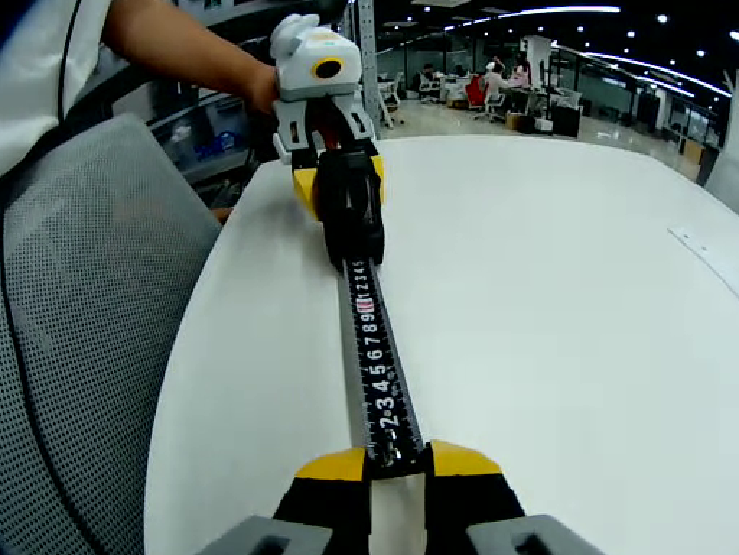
The depth of the blade at (368,350) is 15.3 cm.
The estimated depth of the case at (351,205) from the camera is 21.4 cm.
The range from the camera to the spot at pixel (210,525) is 10.1 cm.
The spot at pixel (451,453) sits 9.1 cm from the camera.
The estimated depth of the spot at pixel (536,125) from the camera is 365.4 cm.
Of the spot at pixel (438,393) and the spot at pixel (514,214), the one farther from the camera is the spot at pixel (514,214).
Along the camera's viewing axis, the spot at pixel (260,421) is 15.0 cm out.
The case at (351,205) lies at a distance from the blade at (368,350) of about 10.8 cm.
